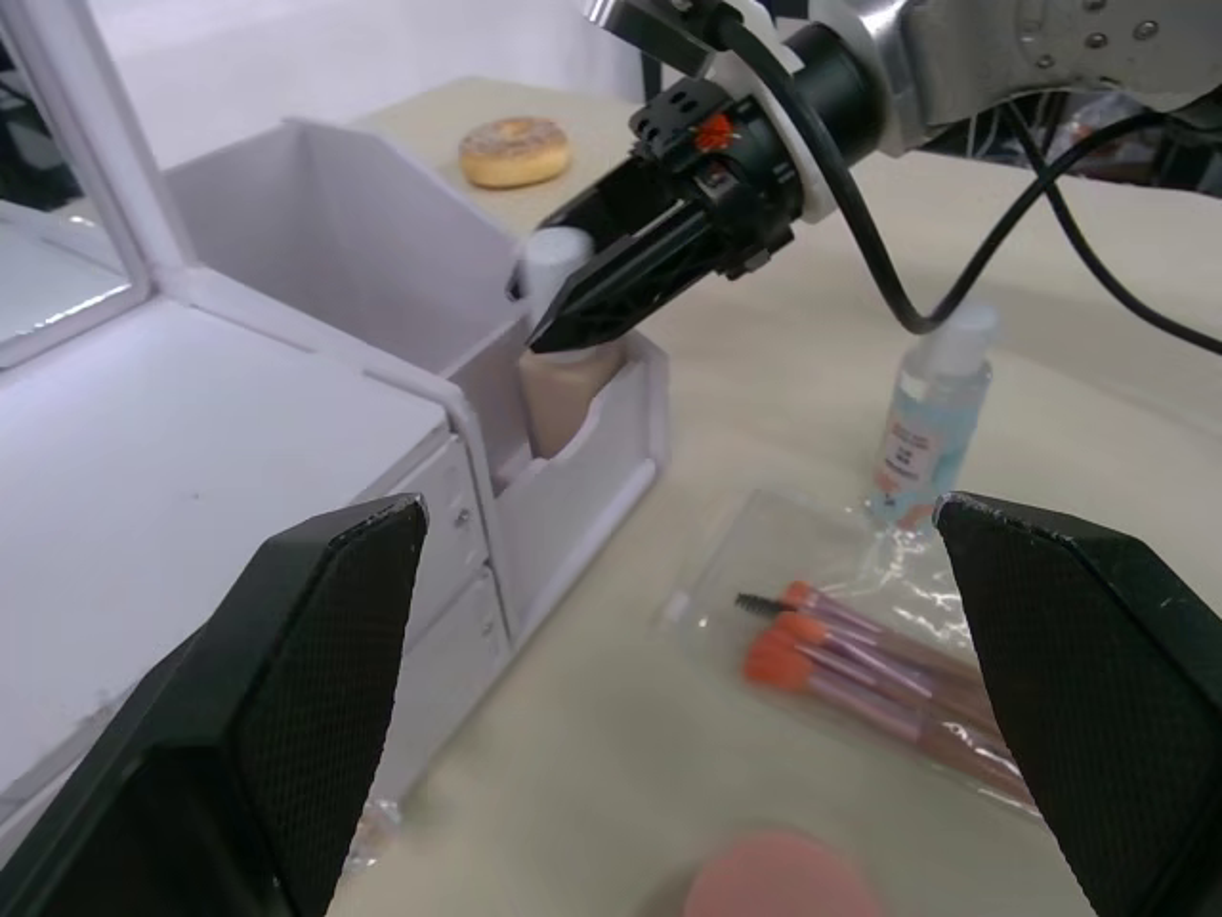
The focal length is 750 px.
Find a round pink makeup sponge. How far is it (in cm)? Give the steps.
Pixel: (774, 874)
Endpoints: (699, 874), (856, 874)
Span in the image = 856 - 699 = 157 px
True span ≈ 4.4 cm
Distance = focal length * true span / span in the image = 750 * 4.4 / 157 = 21.0 cm
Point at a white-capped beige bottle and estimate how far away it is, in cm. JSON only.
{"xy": [562, 383], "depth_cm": 28.5}
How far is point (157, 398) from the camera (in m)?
0.205
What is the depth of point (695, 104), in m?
0.242
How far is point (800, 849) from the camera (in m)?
0.214
